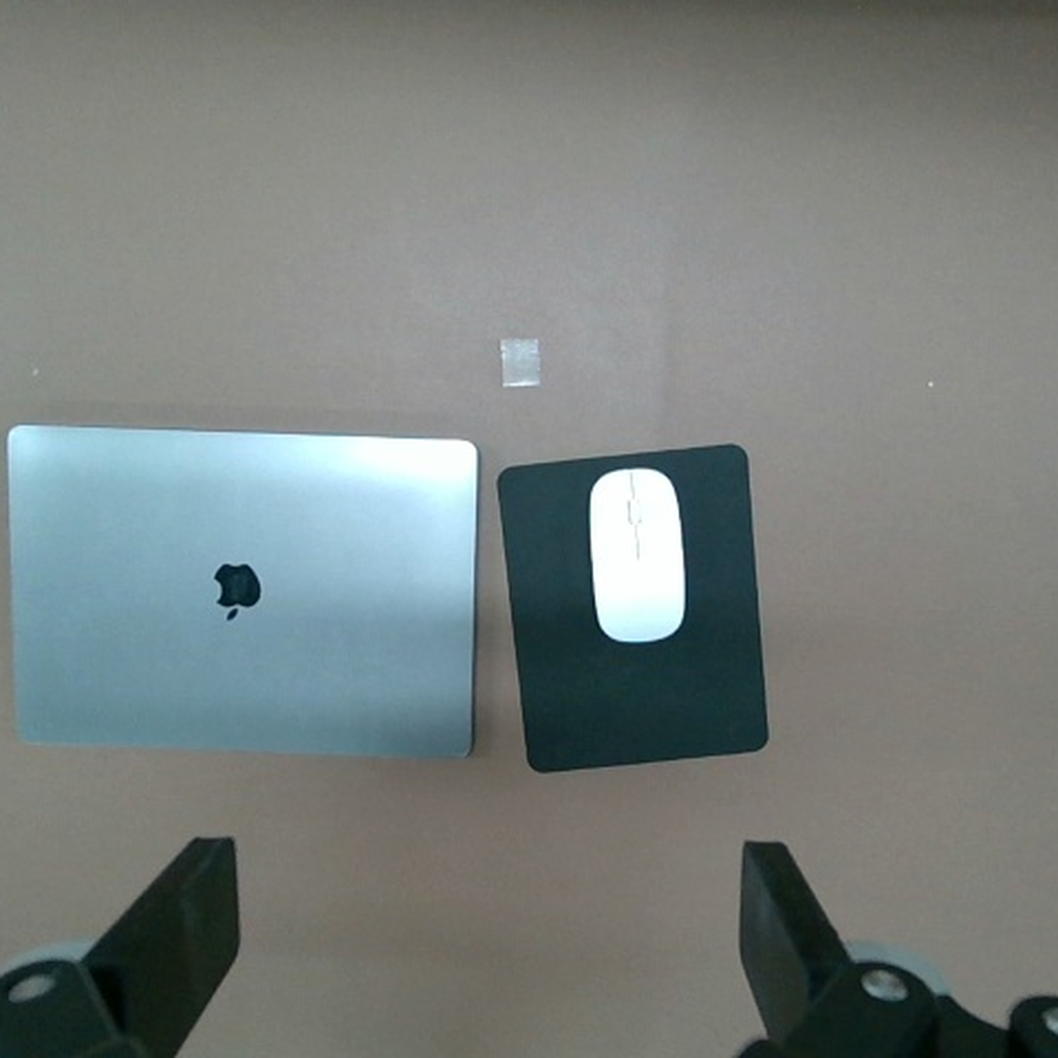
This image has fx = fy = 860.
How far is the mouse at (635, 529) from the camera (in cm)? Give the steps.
Real size ≈ 11.5 cm
Opposite edges: (631, 468), (643, 641)
Size in the image = √((643 - 631)² + (641 - 468)²) = 173 px
Depth = focal length · real size / size in the image = 860 · 11.5 / 173 = 57.2 cm
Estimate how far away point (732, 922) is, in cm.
59.0
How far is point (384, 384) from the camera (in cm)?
55.1
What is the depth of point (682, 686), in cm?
57.1
